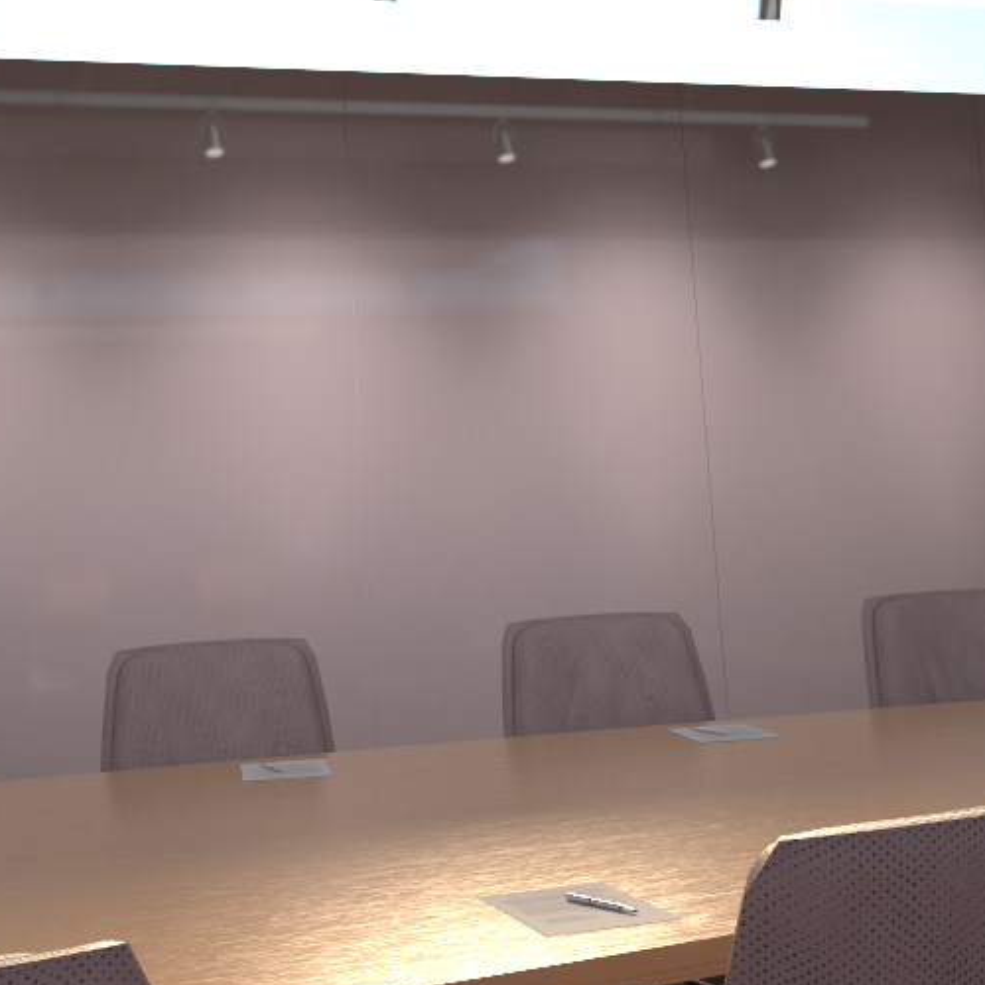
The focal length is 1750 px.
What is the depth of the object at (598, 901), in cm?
207.9
